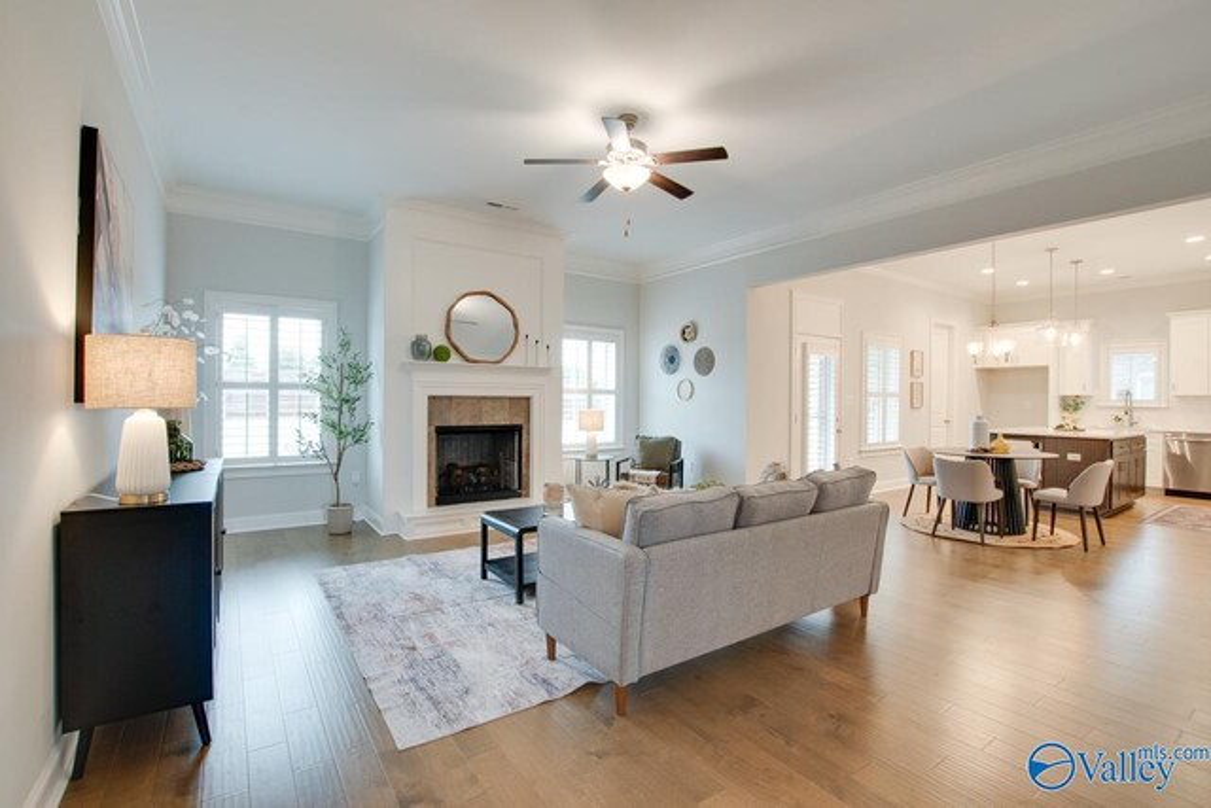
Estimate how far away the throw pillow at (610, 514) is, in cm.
281.1
